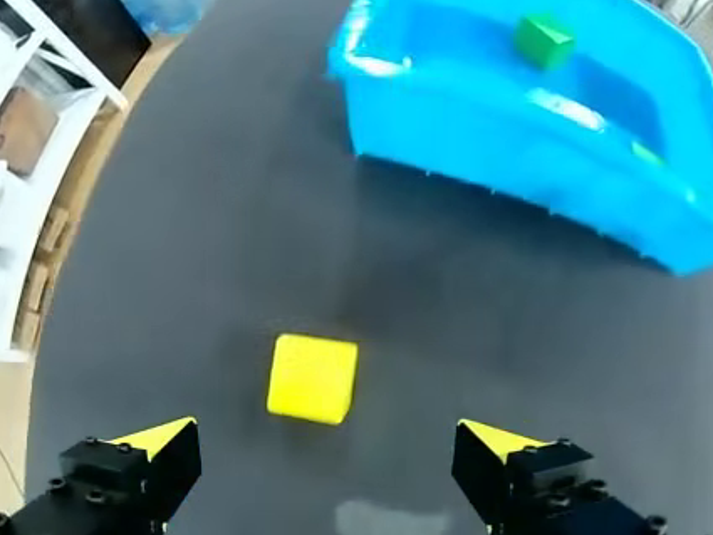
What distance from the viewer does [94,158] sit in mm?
1054

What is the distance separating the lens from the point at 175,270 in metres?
0.174

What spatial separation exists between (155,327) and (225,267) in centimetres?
5.3

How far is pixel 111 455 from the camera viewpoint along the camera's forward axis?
58mm

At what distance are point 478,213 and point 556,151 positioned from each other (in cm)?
5.9

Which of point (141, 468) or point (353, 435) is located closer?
point (141, 468)

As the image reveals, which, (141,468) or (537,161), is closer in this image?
(141,468)

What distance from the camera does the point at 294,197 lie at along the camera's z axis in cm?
18.1

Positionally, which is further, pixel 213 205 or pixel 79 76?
pixel 79 76

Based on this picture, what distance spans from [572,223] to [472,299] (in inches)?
3.06

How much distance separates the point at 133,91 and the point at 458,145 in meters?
1.512

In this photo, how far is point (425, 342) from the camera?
0.160 meters

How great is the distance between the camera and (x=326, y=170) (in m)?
0.184

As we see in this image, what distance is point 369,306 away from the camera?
166 mm

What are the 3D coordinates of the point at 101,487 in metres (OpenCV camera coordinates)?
(-0.055, 0.047, 0.050)

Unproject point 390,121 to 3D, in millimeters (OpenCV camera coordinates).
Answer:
(15, -63, 144)

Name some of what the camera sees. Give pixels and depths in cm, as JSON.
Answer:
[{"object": "yellow cube", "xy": [312, 378], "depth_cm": 12.8}, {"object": "tabletop", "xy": [445, 307], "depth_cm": 16.4}]

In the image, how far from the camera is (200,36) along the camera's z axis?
22.4 centimetres
